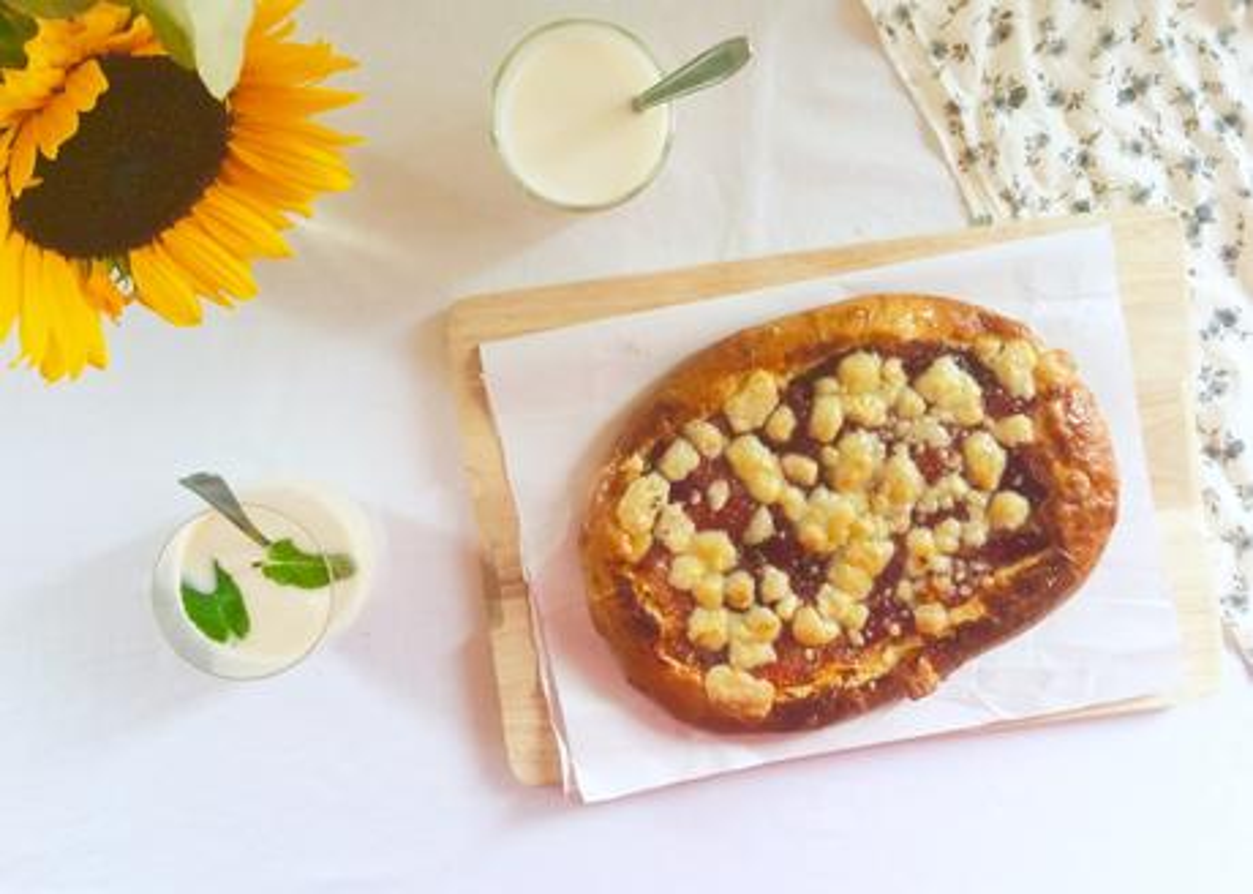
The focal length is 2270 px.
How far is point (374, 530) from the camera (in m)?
1.05
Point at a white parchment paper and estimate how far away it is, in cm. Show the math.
Location: (995, 685)
Endpoints: (527, 543), (1148, 489)
Apparent size = √((1148 - 527)² + (543 - 489)²) = 623 px
Physical size ≈ 28.8 cm
Distance = focal length · physical size / apparent size = 2270 · 28.8 / 623 = 104.9 cm
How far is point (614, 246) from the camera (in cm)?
105.3
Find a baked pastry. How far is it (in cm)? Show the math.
Location: (845, 513)
Endpoints: (595, 617), (1096, 410)
Apparent size = √((1096 - 595)² + (617 - 410)²) = 542 px
Physical size ≈ 24.6 cm
Distance = focal length · physical size / apparent size = 2270 · 24.6 / 542 = 103.0 cm
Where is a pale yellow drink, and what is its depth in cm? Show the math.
Location: (578, 115)
Endpoints: (557, 23), (603, 205)
Apparent size = √((603 - 557)² + (205 - 23)²) = 188 px
Physical size ≈ 8.5 cm
Distance = focal length · physical size / apparent size = 2270 · 8.5 / 188 = 102.6 cm
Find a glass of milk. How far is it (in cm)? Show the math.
Location: (260, 595)
Endpoints: (164, 633), (369, 524)
Apparent size = √((369 - 164)² + (633 - 524)²) = 232 px
Physical size ≈ 10.4 cm
Distance = focal length · physical size / apparent size = 2270 · 10.4 / 232 = 101.8 cm
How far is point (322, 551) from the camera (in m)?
1.03
